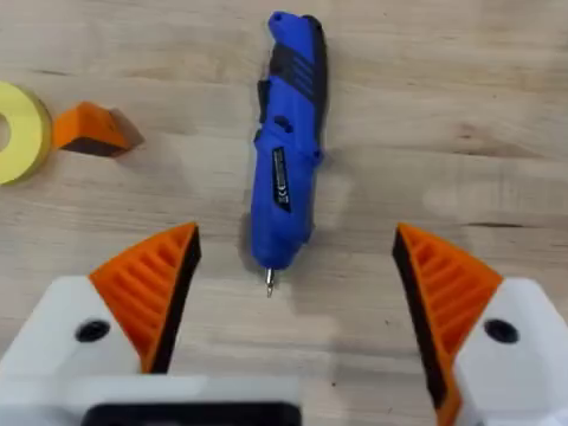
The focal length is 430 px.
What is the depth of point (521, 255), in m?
0.372
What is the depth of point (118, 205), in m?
0.381
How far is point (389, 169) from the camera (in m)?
0.373
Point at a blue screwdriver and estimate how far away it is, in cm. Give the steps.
Pixel: (294, 86)
Edges: (257, 153), (321, 157)
Size in the image = sqrt((321 - 257)^2 + (157 - 153)^2) = 64 px
Actual size ≈ 5.1 cm
Distance from the camera = focal length * actual size / size in the image = 430 * 5.1 / 64 = 34.3 cm
